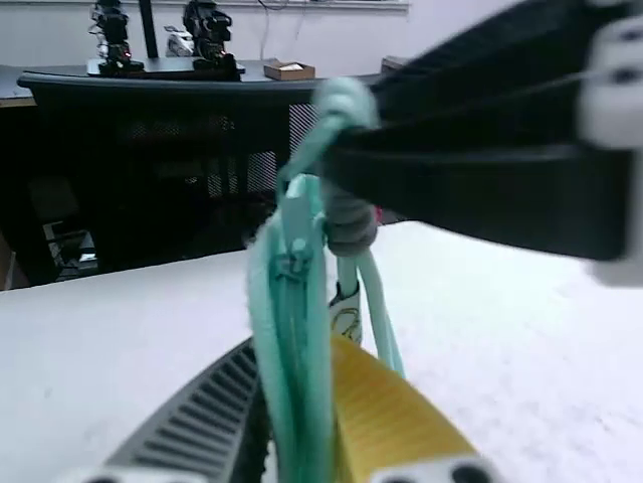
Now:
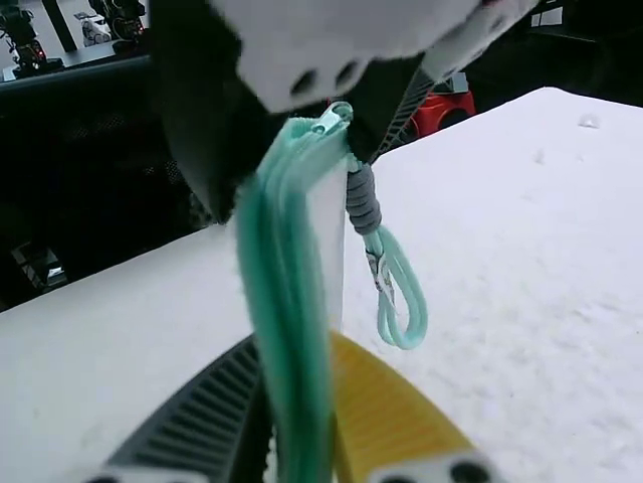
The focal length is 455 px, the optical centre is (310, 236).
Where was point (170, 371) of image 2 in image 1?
[181, 383]
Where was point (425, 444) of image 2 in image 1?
on the gripper
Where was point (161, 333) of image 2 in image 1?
[179, 342]
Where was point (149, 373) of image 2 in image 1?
[160, 380]
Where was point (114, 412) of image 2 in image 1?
[120, 410]
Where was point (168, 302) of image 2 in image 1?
[190, 313]
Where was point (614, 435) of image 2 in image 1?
out of view
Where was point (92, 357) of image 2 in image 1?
[109, 351]
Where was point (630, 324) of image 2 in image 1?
out of view
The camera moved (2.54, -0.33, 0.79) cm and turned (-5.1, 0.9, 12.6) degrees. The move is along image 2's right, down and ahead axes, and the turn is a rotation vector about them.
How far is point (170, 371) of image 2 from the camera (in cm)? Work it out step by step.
In image 1: (181, 383)
Lens distortion: small
Corrected for the turn = (181, 383) rotated by (5.1, -0.9, -12.6) degrees = (207, 365)
Parallax in x = 207 - 170 = 37 px
Pixels from centre = 207 - 310 = -103 px
Depth = (focal length * move right - pixels from centre * move ahead) / parallax = (455 * 2.54 - (-103) * 0.79) / 37 = (1155.7 - (-81.37)) / 37 = 1237.07 / 37 = 33.4 cm
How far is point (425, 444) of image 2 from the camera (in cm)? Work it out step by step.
In image 1: it moves with the camera, so can't triangulate
Estimated depth: about 8.2 cm
